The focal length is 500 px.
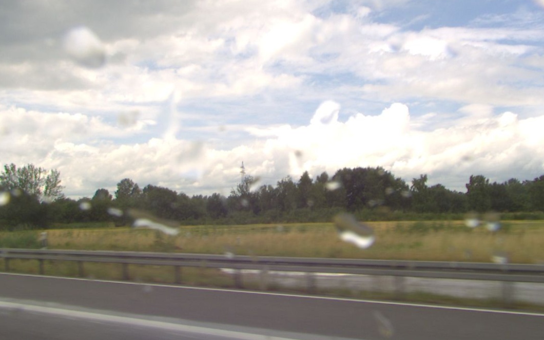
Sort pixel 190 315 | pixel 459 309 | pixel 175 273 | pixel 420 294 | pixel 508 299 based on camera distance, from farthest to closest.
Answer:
pixel 175 273 → pixel 420 294 → pixel 508 299 → pixel 459 309 → pixel 190 315

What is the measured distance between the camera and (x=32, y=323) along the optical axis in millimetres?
7267

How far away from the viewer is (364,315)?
8060 mm

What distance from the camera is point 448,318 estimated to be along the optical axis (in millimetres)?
7823

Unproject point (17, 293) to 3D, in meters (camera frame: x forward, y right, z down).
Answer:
(10.45, -5.50, 2.54)

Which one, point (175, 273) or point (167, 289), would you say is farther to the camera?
point (175, 273)

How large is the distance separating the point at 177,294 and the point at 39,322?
3507mm

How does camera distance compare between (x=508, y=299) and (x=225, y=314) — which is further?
(x=508, y=299)

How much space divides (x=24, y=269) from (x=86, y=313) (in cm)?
949

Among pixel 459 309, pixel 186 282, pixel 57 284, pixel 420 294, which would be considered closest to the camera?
pixel 459 309

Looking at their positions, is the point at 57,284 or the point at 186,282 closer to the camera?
the point at 57,284

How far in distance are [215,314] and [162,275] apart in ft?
21.8

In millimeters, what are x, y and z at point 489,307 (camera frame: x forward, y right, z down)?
(9382, 4039, 2470)

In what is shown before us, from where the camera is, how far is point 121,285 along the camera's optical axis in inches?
470

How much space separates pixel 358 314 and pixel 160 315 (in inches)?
127

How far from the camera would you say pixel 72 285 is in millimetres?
11934

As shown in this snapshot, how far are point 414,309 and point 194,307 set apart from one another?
12.7ft

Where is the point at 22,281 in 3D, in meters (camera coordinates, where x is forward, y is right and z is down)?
(12.82, -6.58, 2.81)

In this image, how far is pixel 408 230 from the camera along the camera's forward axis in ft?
113

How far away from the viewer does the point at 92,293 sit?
1080 centimetres

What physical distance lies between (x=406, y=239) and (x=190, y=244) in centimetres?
1299

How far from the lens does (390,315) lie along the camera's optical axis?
7.98 metres

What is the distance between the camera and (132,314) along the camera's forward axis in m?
8.02
